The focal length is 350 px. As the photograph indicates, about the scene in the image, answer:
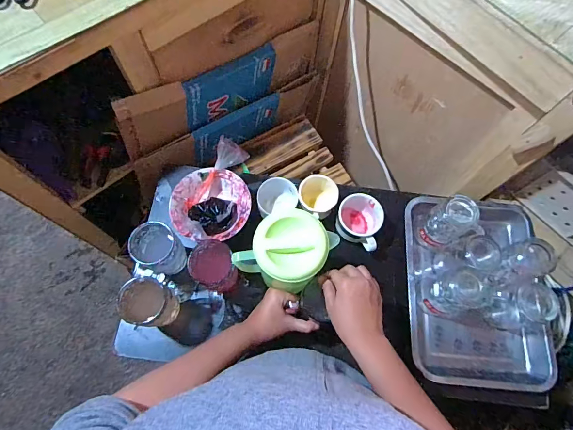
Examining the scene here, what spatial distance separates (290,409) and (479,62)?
0.67 meters

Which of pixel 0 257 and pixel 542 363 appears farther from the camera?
pixel 0 257

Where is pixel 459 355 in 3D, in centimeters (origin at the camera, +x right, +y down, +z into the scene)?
(32.7, 26.5, 65.7)

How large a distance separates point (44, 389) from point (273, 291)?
51.70 inches

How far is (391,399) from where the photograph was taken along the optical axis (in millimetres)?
419

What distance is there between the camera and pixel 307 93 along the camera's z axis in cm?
97.0

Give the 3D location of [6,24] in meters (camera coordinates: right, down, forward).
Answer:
(-0.407, -0.277, 0.507)

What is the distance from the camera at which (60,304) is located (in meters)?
1.44

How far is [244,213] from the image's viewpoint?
69.0 centimetres

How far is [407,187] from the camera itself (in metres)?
1.05

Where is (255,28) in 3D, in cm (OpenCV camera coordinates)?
(-6.5, -39.7, 74.1)

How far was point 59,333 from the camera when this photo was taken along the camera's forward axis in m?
1.41

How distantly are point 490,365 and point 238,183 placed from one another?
1.947 ft

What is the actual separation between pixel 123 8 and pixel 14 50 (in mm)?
161

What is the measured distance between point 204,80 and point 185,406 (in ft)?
2.05

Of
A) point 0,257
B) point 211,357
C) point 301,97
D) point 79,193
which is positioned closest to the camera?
point 211,357

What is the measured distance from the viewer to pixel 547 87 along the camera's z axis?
568 mm

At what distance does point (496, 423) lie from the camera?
1039 mm

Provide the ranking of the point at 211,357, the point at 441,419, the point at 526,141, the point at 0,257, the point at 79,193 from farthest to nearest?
the point at 0,257 → the point at 79,193 → the point at 526,141 → the point at 211,357 → the point at 441,419

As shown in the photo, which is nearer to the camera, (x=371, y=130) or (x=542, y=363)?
(x=542, y=363)

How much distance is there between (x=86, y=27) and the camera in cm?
50.9

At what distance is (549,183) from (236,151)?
0.65 meters

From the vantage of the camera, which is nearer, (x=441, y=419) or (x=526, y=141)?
(x=441, y=419)
